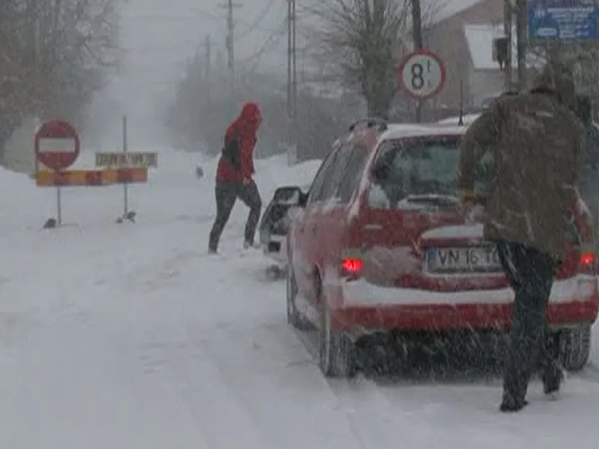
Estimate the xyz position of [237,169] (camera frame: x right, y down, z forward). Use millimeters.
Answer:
(-735, -653, 17394)

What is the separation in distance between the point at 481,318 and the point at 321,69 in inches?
2751

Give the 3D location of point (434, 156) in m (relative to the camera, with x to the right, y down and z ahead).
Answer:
(0.79, -0.40, 8.57)

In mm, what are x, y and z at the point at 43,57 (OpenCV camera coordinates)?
(-11267, -7359, 64296)

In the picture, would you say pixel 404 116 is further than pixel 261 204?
Yes

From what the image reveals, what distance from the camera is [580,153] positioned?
759 cm

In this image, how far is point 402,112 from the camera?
46.7m

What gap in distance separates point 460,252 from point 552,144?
0.94 m

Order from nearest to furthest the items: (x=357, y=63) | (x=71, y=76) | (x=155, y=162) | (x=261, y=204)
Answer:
(x=261, y=204)
(x=155, y=162)
(x=357, y=63)
(x=71, y=76)

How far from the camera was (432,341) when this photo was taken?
902cm

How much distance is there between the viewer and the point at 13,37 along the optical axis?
171 ft

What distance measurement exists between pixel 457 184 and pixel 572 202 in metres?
0.62

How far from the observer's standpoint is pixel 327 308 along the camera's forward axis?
8.43 m

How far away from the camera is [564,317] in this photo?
813 cm

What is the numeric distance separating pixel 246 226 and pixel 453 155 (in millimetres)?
9715

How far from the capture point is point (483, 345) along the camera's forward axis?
972 cm

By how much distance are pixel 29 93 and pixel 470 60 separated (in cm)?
3046

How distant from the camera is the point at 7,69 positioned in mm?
48665

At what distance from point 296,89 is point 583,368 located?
55099 millimetres

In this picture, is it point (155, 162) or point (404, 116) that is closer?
point (155, 162)

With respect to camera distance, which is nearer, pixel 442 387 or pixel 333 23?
pixel 442 387

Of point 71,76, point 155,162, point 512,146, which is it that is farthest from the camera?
point 71,76

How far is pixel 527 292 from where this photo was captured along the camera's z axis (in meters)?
7.45
